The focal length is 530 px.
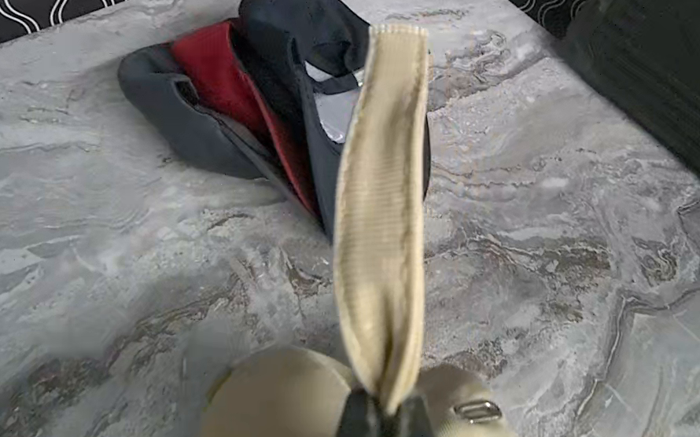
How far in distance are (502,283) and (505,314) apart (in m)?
0.03

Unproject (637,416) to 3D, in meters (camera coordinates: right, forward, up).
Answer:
(0.236, 0.445, -0.147)

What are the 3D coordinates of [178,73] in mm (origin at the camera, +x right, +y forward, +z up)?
(-148, 458, 121)

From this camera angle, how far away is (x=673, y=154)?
59.5 centimetres

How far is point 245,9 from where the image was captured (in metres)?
0.41

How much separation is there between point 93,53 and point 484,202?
420 mm

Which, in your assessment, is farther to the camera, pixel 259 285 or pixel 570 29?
pixel 570 29

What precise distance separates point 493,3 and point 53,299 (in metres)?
0.60

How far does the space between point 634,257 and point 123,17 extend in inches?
23.11

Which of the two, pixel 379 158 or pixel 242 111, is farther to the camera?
pixel 242 111

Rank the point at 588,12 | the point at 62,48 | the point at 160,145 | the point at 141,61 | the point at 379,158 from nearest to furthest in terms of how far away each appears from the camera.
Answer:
the point at 379,158
the point at 141,61
the point at 160,145
the point at 62,48
the point at 588,12

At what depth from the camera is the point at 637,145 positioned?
1.966ft

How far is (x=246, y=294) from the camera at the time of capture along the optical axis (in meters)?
0.45

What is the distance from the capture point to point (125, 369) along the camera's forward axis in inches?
16.10

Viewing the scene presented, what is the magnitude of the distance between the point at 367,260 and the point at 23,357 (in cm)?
38.4

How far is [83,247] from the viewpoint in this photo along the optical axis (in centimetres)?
44.6

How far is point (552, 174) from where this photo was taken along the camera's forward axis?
1.824 ft

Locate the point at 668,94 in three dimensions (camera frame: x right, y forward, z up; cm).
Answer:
(36.2, 55.8, 13.2)

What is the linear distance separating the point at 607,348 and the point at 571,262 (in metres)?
0.08

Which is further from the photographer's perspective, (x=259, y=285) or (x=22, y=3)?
(x=22, y=3)

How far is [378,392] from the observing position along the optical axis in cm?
9.8

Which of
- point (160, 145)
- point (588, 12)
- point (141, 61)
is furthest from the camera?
point (588, 12)

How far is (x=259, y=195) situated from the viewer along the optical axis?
1.613ft
